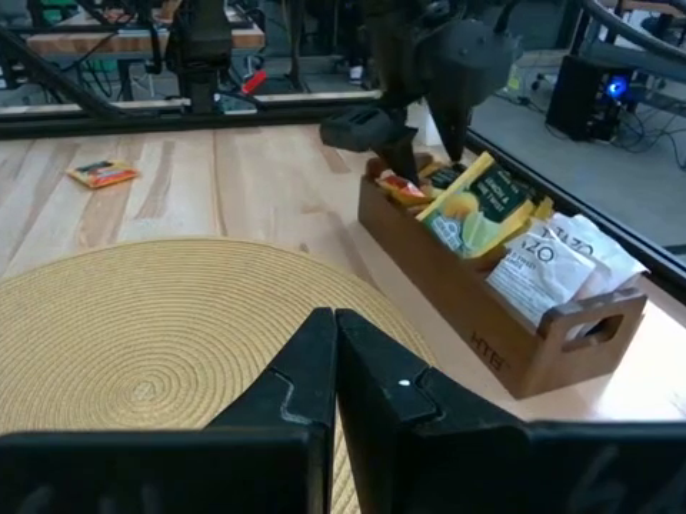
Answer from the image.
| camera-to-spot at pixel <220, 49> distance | 25.4 inches |
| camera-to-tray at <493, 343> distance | 11.9 inches |
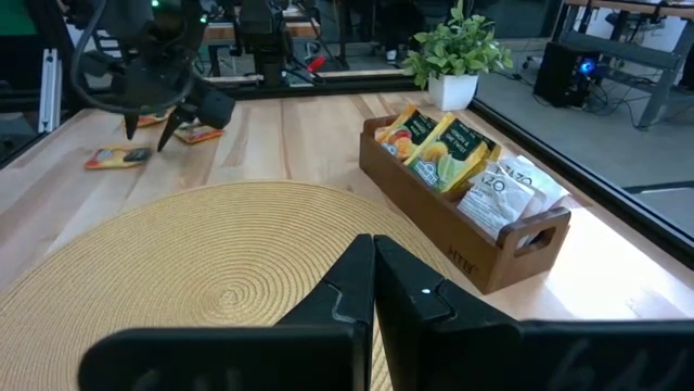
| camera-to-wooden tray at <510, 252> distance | 10.7 inches |
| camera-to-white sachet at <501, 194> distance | 11.6 inches |
